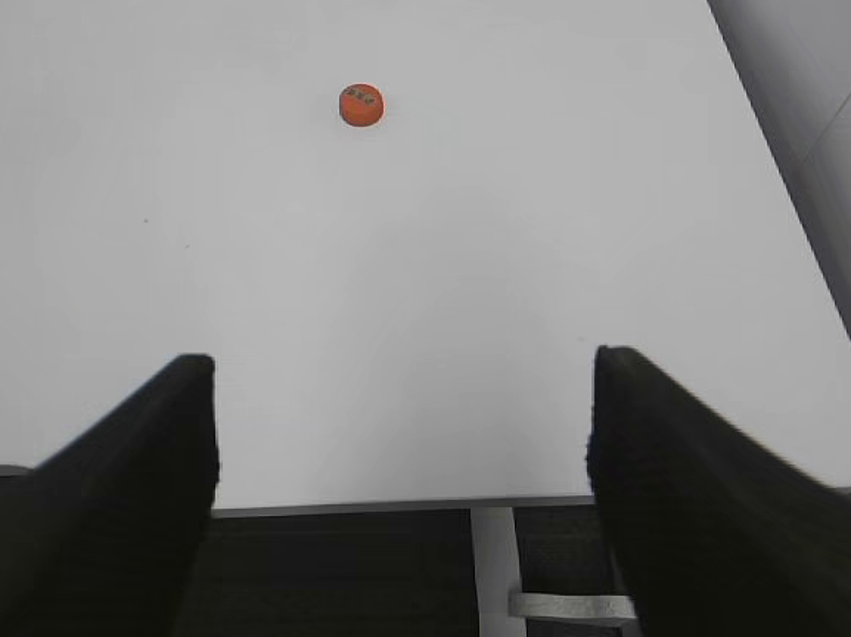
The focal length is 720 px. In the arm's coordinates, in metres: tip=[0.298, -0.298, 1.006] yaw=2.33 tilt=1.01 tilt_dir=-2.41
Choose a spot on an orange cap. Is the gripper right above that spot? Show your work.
Orange cap: pixel (360, 99)
Spot straight below the gripper: (372, 612)
Error right in the image ≈ -0.013 m
Error up in the image ≈ 0.299 m
Image right, in the arm's axes = (cos(yaw), sin(yaw)) = (cos(2.33), sin(2.33)) = (-0.688, 0.725)
Image up, in the arm's axes = (-sin(yaw), cos(yaw)) = (-0.725, -0.688)
Move = error right * image right + error up * image up = -0.013 * (-0.688, 0.725) + 0.299 * (-0.725, -0.688) = (-0.208, -0.215) m
Target = tip + move = (0.298, -0.298) + (-0.208, -0.215) = (0.090, -0.513) m
Distance to move = sqrt((-0.208)^2 + (-0.215)^2) = 0.299 m
Lined up (within 0.02 m)? 0.299 >= 0.02, so no
